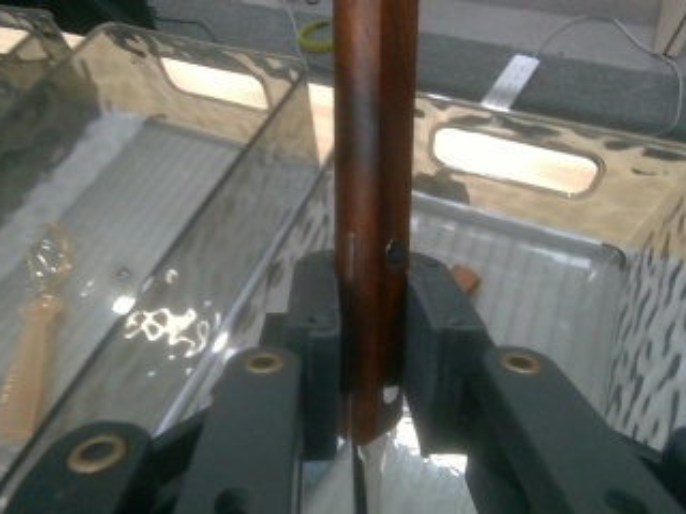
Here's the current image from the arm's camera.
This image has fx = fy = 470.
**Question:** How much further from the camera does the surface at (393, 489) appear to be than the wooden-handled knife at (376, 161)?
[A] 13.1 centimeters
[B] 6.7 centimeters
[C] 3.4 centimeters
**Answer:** A

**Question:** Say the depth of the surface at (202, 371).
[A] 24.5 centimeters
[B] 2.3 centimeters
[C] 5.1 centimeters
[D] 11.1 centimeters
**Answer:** A

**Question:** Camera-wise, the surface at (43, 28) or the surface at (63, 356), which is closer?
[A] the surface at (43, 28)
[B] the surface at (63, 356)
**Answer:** B

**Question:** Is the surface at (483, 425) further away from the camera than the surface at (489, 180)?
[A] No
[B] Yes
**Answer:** A

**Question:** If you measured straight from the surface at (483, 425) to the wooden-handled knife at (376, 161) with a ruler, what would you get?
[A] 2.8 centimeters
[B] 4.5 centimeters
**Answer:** B

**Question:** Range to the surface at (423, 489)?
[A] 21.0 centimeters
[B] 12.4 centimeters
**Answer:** A

